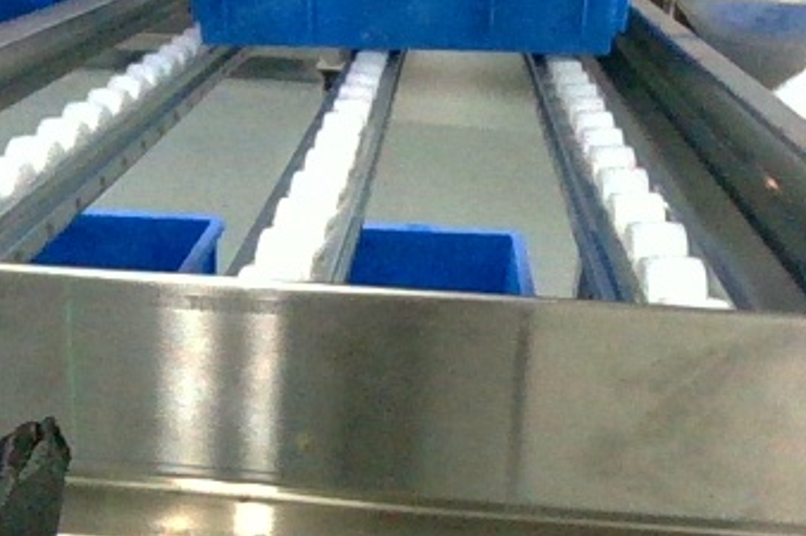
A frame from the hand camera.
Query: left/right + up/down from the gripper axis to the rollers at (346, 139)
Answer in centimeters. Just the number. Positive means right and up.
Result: (-2.2, -13.8)
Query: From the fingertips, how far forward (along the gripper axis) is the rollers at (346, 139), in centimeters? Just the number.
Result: 39.6
